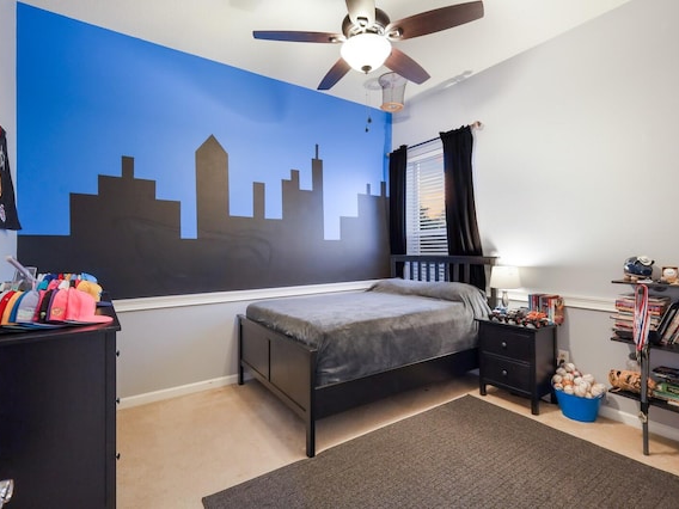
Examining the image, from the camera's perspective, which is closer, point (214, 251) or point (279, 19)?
point (279, 19)

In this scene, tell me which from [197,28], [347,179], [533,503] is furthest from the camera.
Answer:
[347,179]

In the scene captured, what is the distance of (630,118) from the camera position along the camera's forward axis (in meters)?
2.44

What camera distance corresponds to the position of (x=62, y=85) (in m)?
2.64

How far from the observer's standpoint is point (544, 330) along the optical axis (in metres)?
2.67

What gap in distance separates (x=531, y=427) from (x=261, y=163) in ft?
10.4

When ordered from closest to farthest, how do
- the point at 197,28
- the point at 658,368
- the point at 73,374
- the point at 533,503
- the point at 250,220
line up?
the point at 73,374 → the point at 533,503 → the point at 658,368 → the point at 197,28 → the point at 250,220

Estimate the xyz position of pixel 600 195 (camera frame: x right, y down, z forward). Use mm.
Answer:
(1972, -446, 2601)

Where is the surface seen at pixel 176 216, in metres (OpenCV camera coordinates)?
(-1.41, -0.33, 3.06)

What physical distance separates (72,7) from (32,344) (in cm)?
263

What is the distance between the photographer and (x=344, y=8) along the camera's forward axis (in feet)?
8.26

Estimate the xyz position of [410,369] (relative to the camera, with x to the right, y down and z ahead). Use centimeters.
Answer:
(52, 85, 255)

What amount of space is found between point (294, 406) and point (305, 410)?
149mm

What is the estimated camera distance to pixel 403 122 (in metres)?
4.32

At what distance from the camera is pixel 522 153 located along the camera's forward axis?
312 cm

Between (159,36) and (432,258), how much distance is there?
3283mm

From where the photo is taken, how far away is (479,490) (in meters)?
1.77

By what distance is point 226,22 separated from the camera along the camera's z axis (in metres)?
2.69

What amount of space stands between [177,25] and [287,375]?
278 cm

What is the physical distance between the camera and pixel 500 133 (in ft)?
10.8

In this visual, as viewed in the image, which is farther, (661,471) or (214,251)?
(214,251)

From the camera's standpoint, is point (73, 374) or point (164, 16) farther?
point (164, 16)

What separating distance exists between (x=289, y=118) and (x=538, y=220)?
2587 mm
